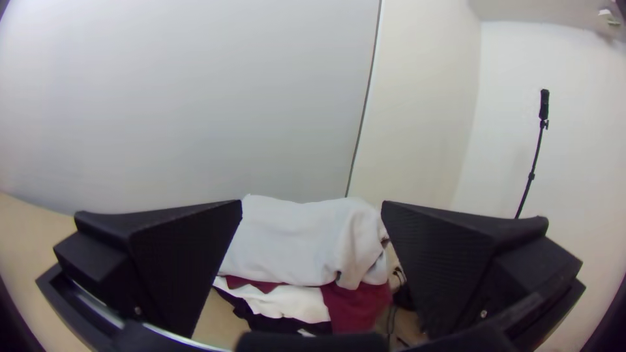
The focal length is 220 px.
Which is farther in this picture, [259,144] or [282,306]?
[259,144]

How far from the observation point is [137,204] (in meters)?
0.482

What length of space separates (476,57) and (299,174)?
135.6 centimetres

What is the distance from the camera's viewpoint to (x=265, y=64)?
578 mm

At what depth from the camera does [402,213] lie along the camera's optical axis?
85 millimetres

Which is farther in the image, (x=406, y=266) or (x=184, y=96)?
(x=184, y=96)

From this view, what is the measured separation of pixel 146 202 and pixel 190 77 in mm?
373

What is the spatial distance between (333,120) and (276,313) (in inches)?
23.04

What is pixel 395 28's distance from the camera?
73.8 centimetres

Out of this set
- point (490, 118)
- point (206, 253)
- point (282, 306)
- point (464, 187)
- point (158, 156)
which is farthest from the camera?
point (464, 187)

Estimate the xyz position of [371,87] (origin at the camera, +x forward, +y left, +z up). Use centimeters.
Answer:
(74.9, -20.3, 21.7)

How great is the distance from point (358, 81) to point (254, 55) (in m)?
0.359

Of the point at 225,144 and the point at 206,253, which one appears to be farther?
the point at 225,144

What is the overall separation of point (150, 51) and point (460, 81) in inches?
54.84

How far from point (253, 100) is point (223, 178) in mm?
236

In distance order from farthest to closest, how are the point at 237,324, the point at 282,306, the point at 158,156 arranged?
the point at 158,156 → the point at 237,324 → the point at 282,306

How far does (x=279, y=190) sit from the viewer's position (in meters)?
0.692

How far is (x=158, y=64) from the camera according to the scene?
0.442m

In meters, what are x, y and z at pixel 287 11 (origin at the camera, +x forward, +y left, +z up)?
(0.561, 0.075, 0.402)

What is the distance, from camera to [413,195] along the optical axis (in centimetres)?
103.6

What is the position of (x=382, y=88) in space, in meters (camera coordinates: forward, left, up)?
(0.773, -0.252, 0.224)

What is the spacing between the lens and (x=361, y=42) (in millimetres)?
697

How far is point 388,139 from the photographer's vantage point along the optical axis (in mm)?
846
